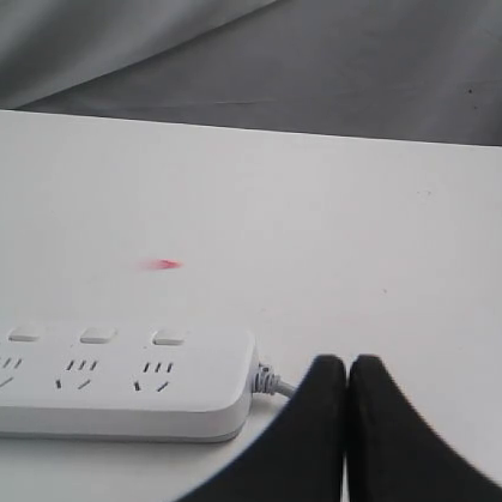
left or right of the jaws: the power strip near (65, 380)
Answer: left
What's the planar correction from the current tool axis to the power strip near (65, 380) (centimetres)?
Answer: left 14.5 centimetres, then down 9.5 centimetres
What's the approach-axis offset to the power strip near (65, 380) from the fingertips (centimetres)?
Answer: 17.5 centimetres
